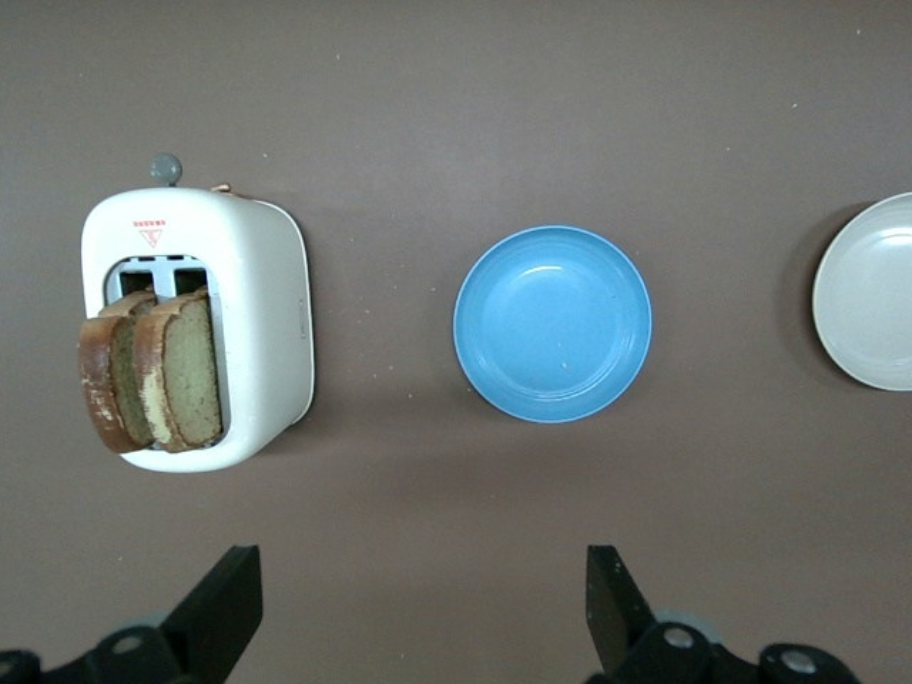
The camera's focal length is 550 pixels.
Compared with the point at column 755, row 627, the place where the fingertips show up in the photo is higher.
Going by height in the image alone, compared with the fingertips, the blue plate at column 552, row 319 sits higher.
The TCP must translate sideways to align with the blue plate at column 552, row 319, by 10.3 cm right.
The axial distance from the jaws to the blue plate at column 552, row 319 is 40.8 cm.
